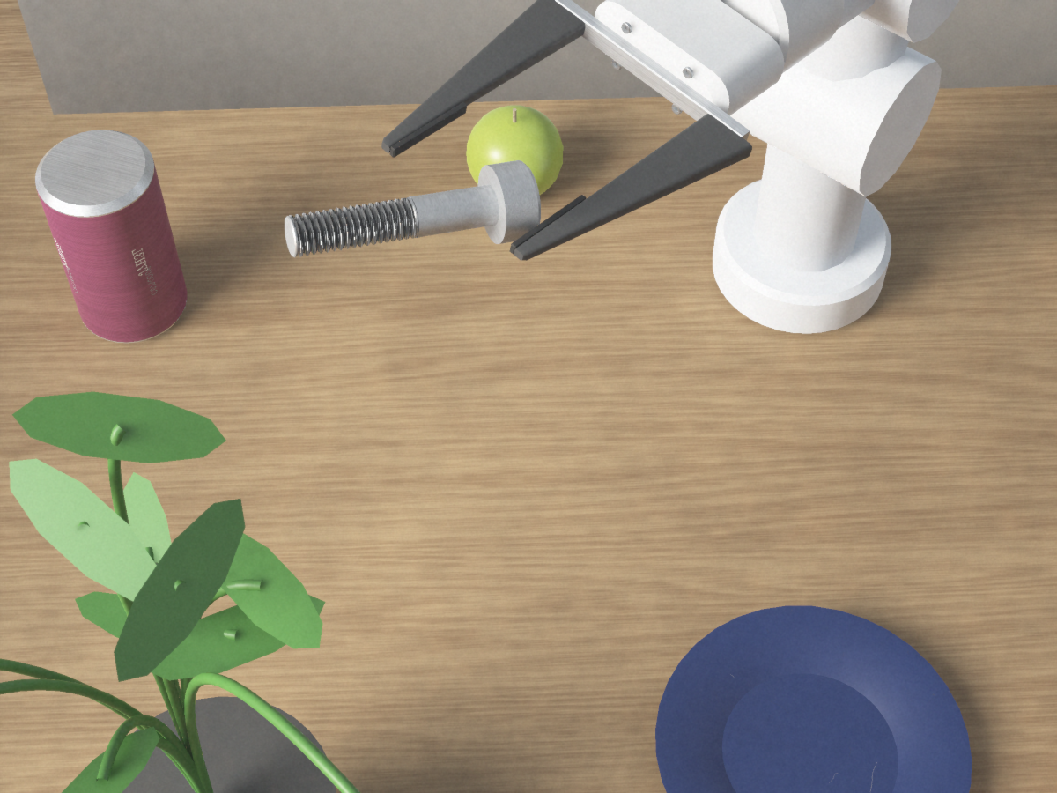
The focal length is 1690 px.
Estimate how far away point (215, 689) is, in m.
0.890
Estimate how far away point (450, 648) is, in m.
0.904
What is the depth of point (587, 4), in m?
1.362
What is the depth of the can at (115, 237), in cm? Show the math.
Real span: about 13.1 cm
Edges: (81, 132), (149, 338)
Span in the image = sqrt((149 - 81)^2 + (338 - 132)^2) = 217 px
Distance from the camera = focal length * real span / span in the image = 1690 * 13.1 / 217 = 102.0 cm
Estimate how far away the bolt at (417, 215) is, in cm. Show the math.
Real span: about 9.6 cm
Edges: (285, 236), (539, 197)
Span in the image = sqrt((539 - 285)^2 + (236 - 197)^2) = 257 px
Distance from the camera = focal length * real span / span in the image = 1690 * 9.6 / 257 = 63.1 cm
